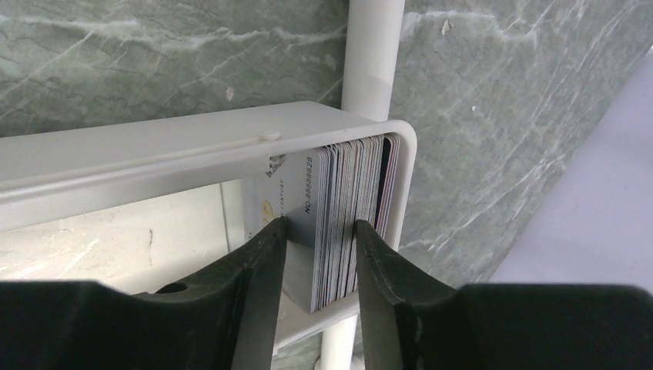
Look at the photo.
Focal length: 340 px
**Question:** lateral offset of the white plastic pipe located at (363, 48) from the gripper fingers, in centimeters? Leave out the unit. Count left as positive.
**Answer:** -2.0

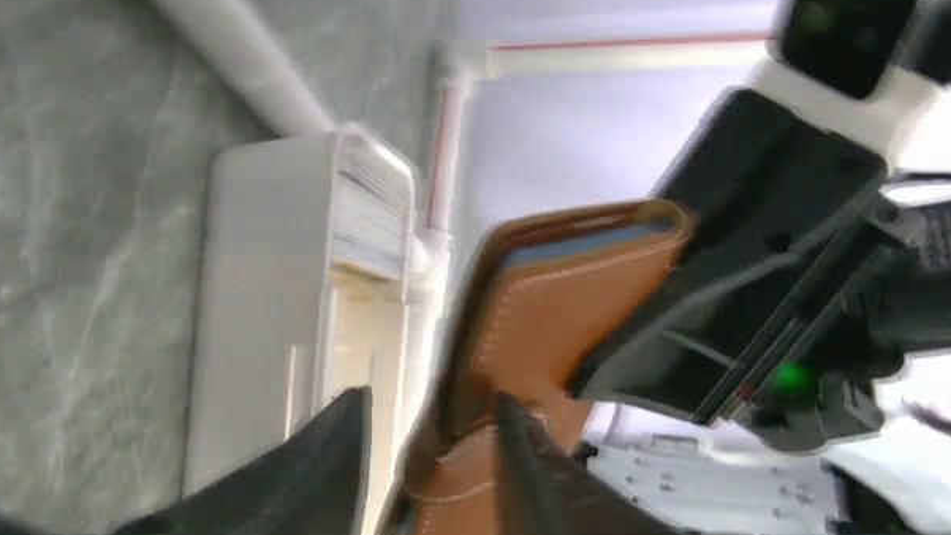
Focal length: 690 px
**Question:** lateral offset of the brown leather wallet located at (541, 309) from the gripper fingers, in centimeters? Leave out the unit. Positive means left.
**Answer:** -2.5

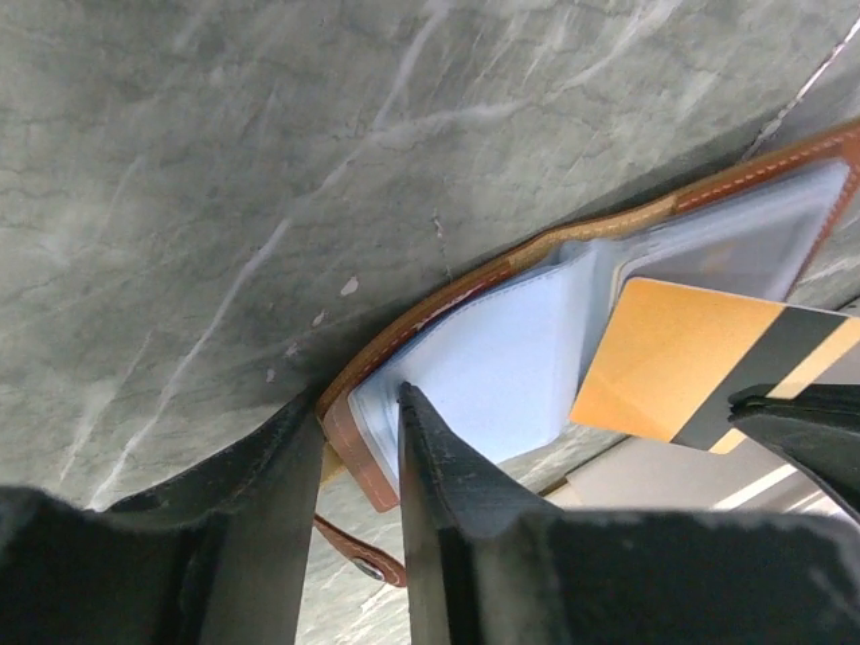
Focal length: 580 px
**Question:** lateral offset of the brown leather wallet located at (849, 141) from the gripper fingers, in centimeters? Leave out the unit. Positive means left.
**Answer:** -12.1

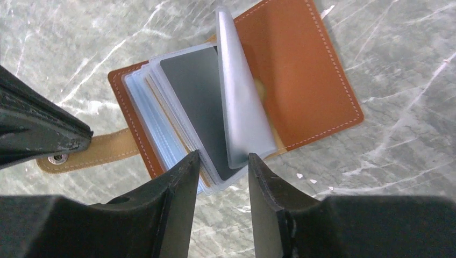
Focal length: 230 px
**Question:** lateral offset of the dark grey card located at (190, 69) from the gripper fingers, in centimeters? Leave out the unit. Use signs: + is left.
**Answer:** 2.2

